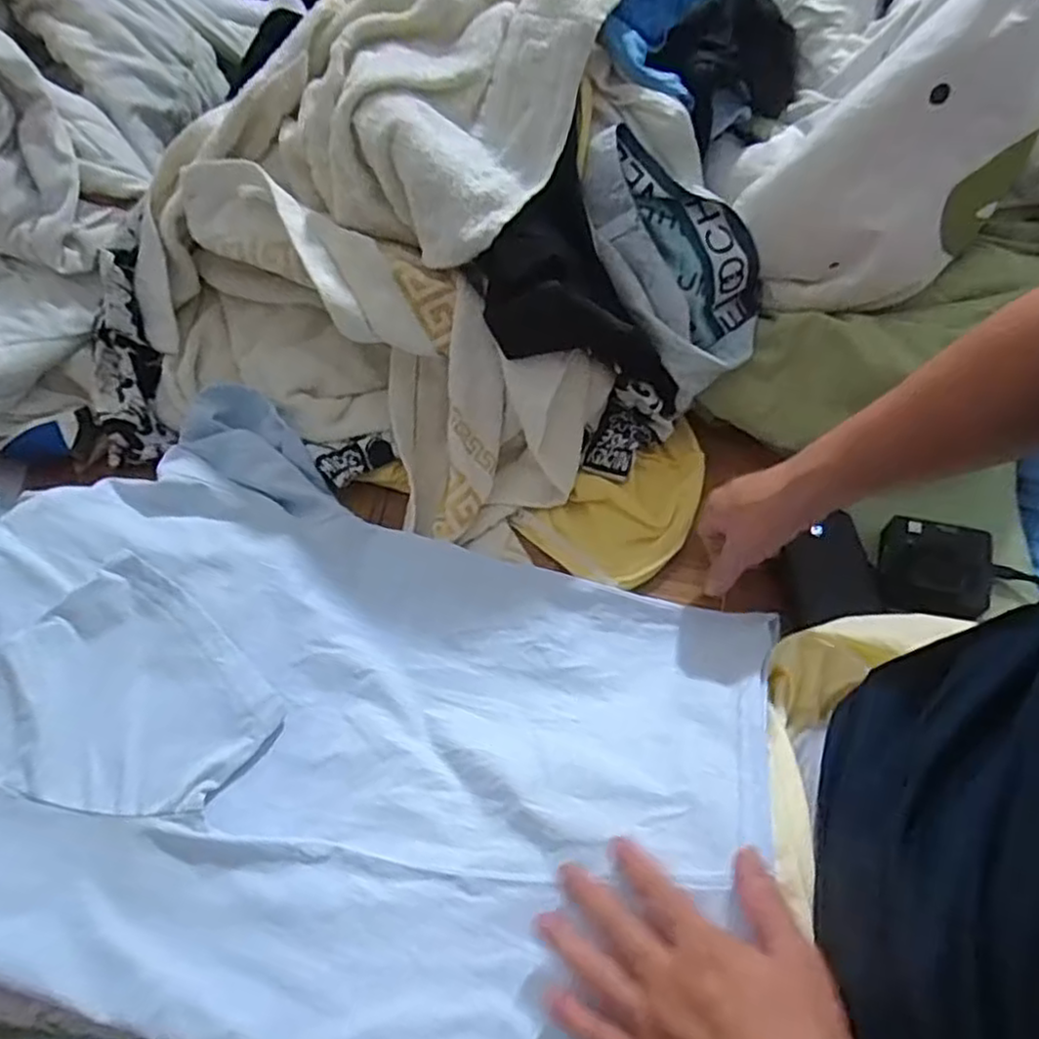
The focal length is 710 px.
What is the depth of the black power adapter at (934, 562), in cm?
58.3
